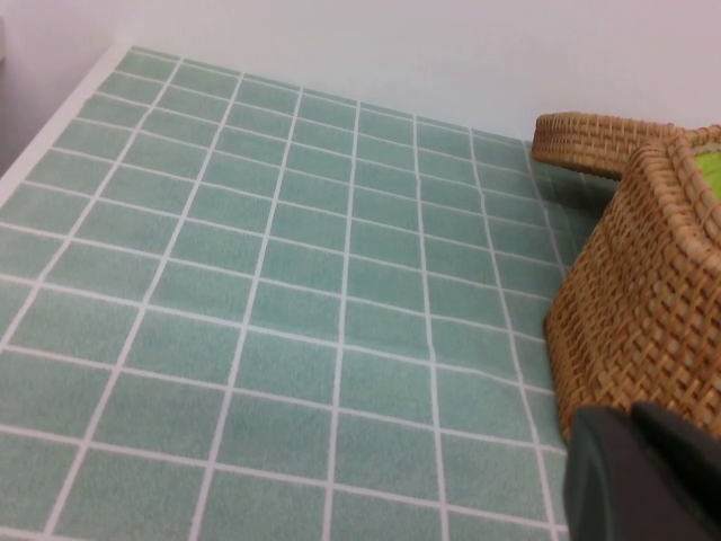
- camera-to-spot at pixel [134, 281] distance: 0.369 meters
- the spot at pixel [194, 20] distance to camera: 0.576 meters
- range to the spot at pixel [521, 20]: 0.571 meters
